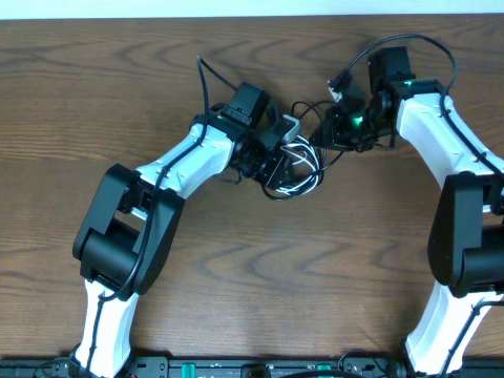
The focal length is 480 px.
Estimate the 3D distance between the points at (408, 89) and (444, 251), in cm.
24.4
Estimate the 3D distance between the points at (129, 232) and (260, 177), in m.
0.344
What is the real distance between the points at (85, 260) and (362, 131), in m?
0.487
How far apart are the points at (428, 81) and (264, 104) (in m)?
0.241
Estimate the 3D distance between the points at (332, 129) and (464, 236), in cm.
34.3
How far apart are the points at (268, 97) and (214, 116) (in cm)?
11.6
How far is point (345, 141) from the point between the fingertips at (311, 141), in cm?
10.4
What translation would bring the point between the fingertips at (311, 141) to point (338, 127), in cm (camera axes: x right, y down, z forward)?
2.5, -1.3, -10.1
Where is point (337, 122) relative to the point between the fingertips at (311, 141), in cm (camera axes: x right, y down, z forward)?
2.4, -2.2, -10.0
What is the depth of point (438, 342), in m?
0.608
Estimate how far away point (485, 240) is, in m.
0.504
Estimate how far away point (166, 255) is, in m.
0.556
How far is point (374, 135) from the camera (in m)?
0.774
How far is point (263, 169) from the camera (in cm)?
82.4
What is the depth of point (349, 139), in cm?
80.7
